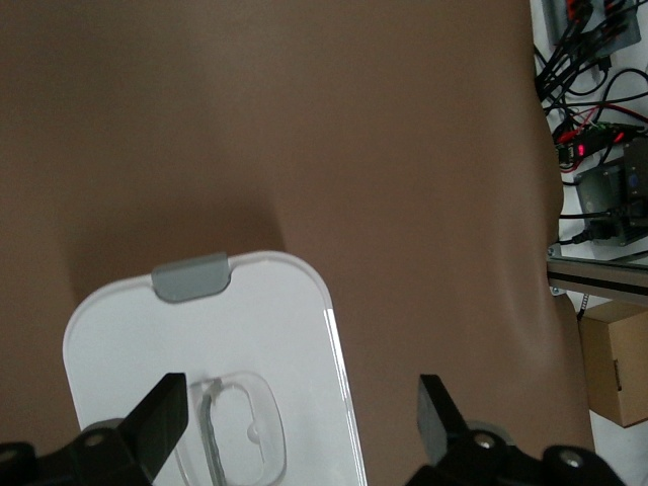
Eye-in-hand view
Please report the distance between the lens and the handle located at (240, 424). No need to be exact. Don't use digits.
thirty-six centimetres
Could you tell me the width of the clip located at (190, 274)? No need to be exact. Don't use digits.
three centimetres
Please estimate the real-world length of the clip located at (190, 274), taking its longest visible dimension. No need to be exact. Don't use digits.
seven centimetres
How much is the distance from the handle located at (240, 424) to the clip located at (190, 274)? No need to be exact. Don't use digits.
fourteen centimetres
